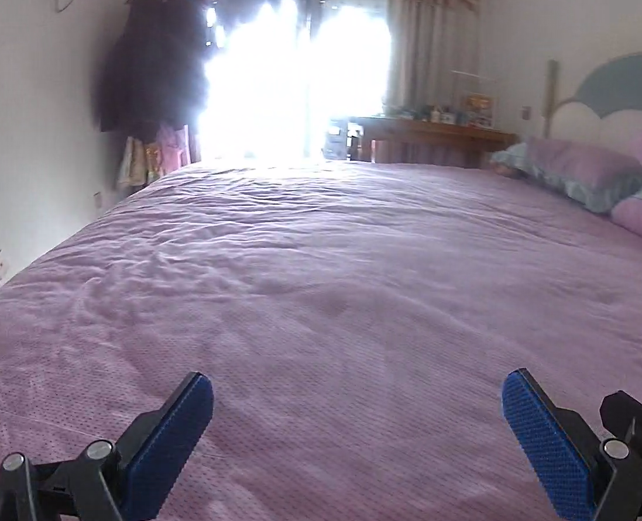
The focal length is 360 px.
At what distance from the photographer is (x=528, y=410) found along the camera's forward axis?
0.08 metres

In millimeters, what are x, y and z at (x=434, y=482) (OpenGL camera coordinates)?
(66, -135, -181)

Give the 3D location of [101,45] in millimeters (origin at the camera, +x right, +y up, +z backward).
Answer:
(-1309, 1242, -1525)

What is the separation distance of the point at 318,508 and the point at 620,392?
0.17 m

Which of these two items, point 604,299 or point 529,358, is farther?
point 604,299

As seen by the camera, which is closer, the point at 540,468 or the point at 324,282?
the point at 540,468

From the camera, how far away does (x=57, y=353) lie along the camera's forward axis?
271 millimetres

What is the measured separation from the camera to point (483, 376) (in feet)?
0.89

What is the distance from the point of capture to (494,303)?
0.39 meters

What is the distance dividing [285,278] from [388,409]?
0.767 feet

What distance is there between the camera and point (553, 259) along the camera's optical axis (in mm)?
550

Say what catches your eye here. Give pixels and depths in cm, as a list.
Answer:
- bed (333,293): 40.6 cm

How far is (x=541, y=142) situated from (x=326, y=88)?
67.17 inches

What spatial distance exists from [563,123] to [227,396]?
83.41 inches

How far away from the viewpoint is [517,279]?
1.515 feet

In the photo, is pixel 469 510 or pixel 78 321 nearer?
pixel 469 510

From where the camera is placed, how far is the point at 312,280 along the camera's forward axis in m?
0.43

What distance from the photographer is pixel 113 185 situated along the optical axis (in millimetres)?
2024
